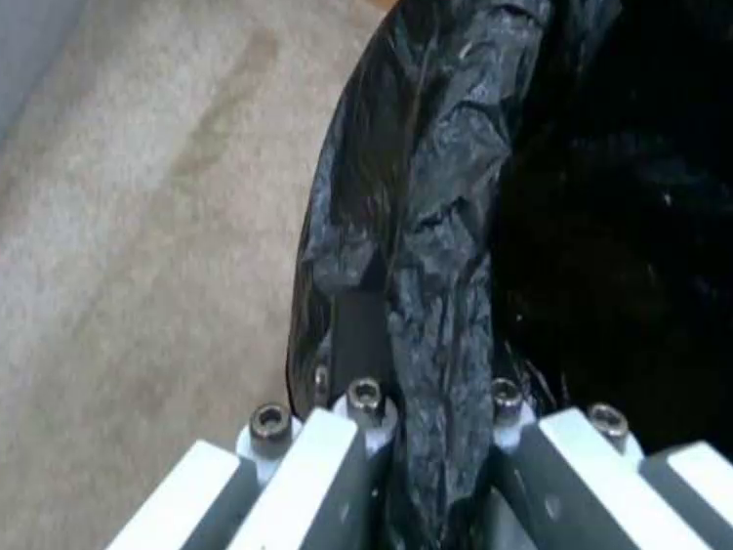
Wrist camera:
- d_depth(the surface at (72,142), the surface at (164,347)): 2.9 in
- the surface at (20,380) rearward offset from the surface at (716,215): 7.9 in
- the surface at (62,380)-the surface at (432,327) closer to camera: the surface at (432,327)
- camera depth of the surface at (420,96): 4.7 in
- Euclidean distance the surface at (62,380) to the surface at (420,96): 16.3 in
